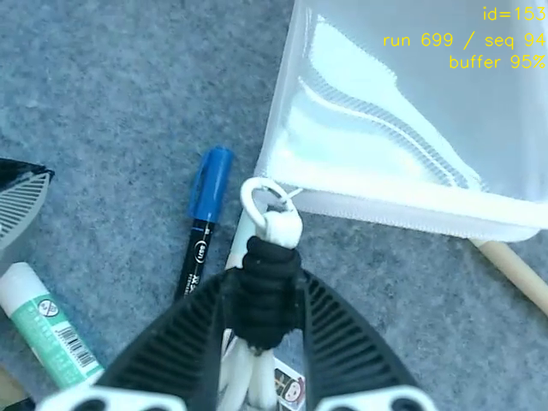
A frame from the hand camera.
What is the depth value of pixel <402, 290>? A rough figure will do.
It's about 8 inches away.
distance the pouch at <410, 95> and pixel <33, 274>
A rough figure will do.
Around 9 inches, point to point.
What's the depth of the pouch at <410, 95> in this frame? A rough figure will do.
Estimated at 8 inches.
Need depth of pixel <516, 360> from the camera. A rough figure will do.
Approximately 8 inches.
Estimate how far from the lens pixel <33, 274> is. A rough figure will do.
The camera is 8 inches from pixel <33, 274>.
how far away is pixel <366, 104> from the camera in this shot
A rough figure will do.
Estimated at 8 inches.
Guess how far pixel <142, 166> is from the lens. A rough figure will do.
About 8 inches.
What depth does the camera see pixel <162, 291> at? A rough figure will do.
8 inches, roughly.
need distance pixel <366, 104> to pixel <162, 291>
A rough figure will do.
Just about 6 inches.
